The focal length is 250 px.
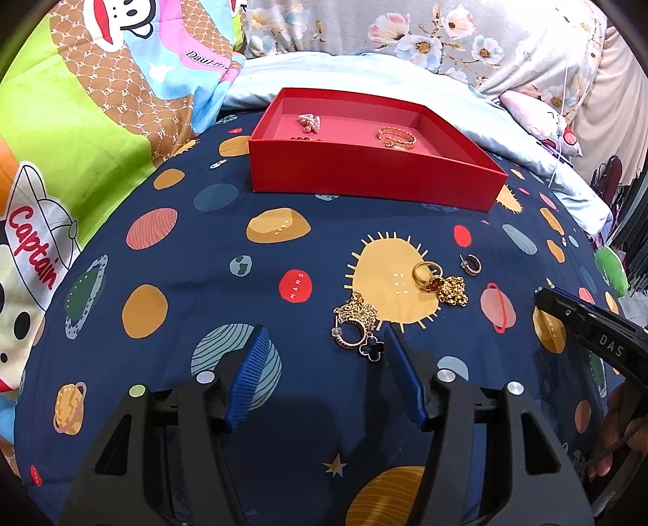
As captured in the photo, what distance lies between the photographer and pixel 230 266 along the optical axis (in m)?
0.149

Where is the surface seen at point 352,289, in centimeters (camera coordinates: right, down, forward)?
(1.7, 1.6, 14.8)

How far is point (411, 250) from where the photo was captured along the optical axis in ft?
0.553

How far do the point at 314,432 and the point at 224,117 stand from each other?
46.0 centimetres

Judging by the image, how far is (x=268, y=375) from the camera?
0.362ft

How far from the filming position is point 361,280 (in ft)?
0.499

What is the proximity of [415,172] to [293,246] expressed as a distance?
117mm

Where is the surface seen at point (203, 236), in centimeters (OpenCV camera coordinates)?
(-8.7, -1.9, 16.4)

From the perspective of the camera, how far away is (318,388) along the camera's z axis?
0.109m

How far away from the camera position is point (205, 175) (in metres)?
0.218

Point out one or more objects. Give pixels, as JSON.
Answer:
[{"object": "gold ring", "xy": [425, 272]}]

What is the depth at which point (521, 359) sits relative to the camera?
0.122 m

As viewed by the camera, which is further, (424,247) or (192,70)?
(192,70)

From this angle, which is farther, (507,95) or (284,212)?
(507,95)

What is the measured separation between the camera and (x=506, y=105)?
767 mm

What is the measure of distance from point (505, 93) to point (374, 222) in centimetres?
127.8

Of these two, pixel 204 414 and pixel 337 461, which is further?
pixel 337 461

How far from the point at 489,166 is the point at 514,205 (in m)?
0.086
